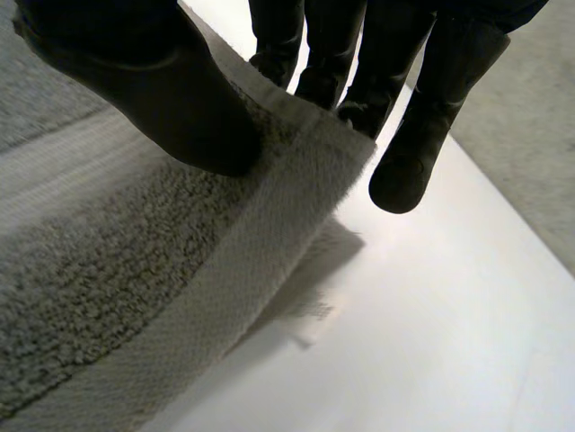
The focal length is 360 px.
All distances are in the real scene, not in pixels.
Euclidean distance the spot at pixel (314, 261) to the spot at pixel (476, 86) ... 17.6 inches.
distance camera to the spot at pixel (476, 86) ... 20.4 inches.
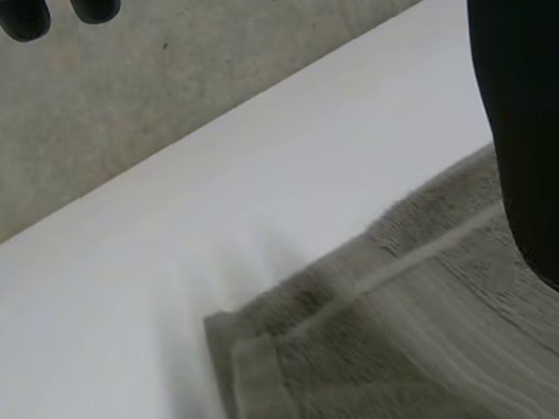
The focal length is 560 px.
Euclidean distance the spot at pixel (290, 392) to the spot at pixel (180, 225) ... 8.8 inches.
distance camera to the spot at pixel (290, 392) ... 9.9 inches.
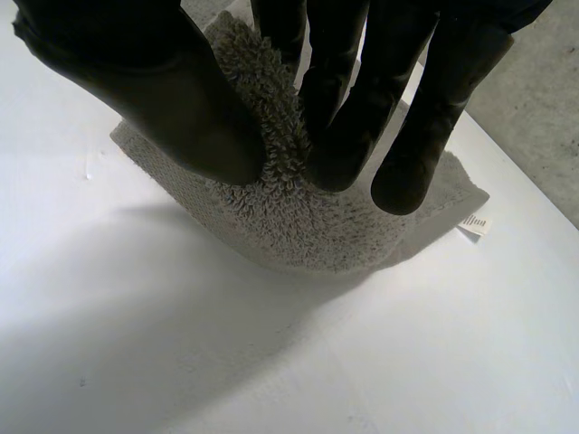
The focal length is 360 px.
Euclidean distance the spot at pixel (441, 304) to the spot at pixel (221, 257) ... 6.1 inches.
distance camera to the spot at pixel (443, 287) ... 9.9 inches.
